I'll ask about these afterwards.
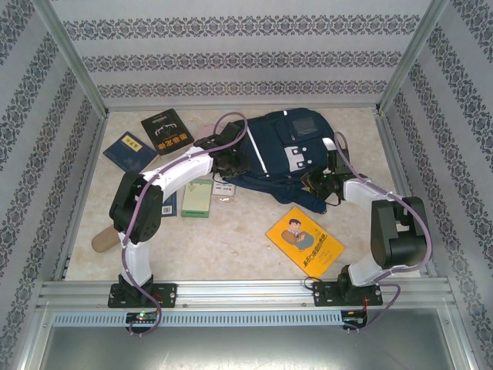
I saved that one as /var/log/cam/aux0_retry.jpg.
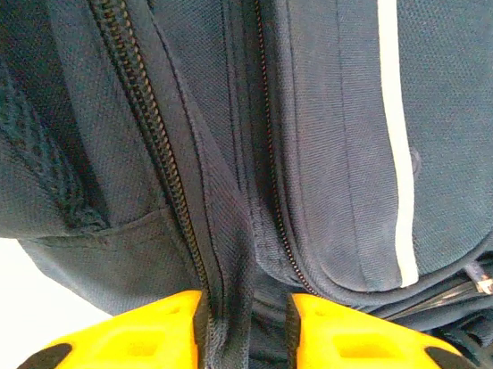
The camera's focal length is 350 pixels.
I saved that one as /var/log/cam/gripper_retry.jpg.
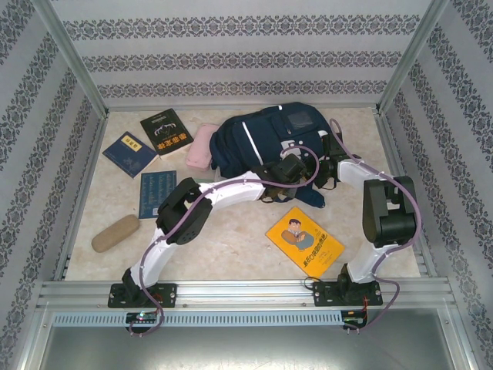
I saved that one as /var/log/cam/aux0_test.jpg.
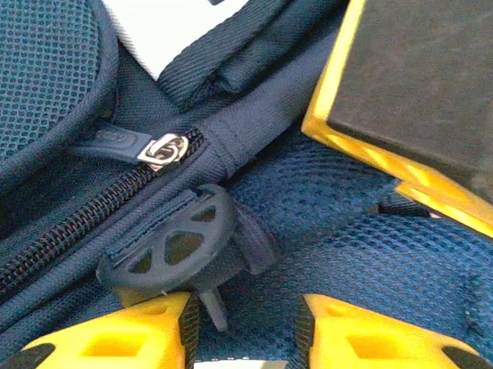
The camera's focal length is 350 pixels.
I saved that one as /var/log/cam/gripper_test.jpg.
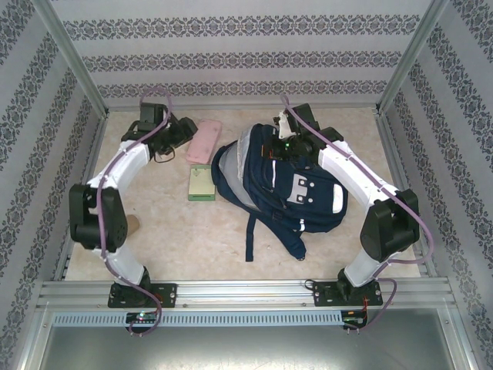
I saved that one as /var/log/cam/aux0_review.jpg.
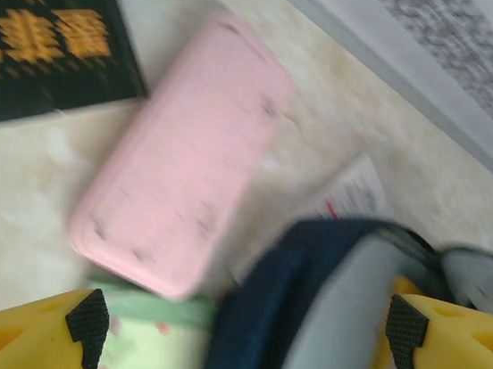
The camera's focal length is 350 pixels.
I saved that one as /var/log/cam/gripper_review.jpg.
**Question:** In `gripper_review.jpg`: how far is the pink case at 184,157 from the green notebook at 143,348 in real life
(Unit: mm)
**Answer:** About 129mm.

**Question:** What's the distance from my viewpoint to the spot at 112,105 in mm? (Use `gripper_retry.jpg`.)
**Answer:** About 85mm.

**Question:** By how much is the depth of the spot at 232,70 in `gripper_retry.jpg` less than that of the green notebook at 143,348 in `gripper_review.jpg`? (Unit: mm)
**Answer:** 132mm.

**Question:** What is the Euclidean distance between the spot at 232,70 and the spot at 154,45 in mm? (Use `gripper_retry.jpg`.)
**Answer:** About 25mm.

